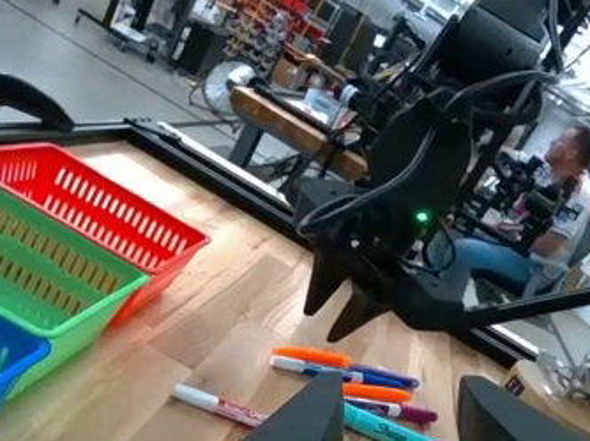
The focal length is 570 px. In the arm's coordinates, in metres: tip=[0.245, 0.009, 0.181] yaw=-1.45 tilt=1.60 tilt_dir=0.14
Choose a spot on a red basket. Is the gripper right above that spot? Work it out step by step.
Red basket: at (30, 168)
Where the gripper would land: below the picture
Error right in the picture ~ -0.239 m
Error up in the picture ~ 0.355 m
Picture right, in the arm's axes = (cos(yaw), sin(yaw)) = (cos(-1.45), sin(-1.45)) = (0.121, -0.993)
Picture up, in the arm's axes = (-sin(yaw), cos(yaw)) = (0.993, 0.121)
Move = error right * picture right + error up * picture up = -0.239 * (0.121, -0.993) + 0.355 * (0.993, 0.121) = (0.324, 0.280) m
New position = tip + move = (0.245, 0.009) + (0.324, 0.280) = (0.569, 0.289) m
Length of the move = sqrt(0.324**2 + 0.280**2) = 0.428 m
Lined up (within 0.02 m)? 0.428 >= 0.02, so no
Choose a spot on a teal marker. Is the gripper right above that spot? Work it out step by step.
Teal marker: at (368, 424)
Where the gripper would land: below the picture
Error right in the picture ~ 0.085 m
Error up in the picture ~ 0.298 m
Picture right, in the arm's axes = (cos(yaw), sin(yaw)) = (cos(-1.45), sin(-1.45)) = (0.121, -0.993)
Picture up, in the arm's axes = (-sin(yaw), cos(yaw)) = (0.993, 0.121)
Move = error right * picture right + error up * picture up = 0.085 * (0.121, -0.993) + 0.298 * (0.993, 0.121) = (0.306, -0.048) m
New position = tip + move = (0.245, 0.009) + (0.306, -0.048) = (0.551, -0.039) m
Length of the move = sqrt(0.306**2 + (-0.048)**2) = 0.310 m
Lined up (within 0.02 m)? 0.310 >= 0.02, so no
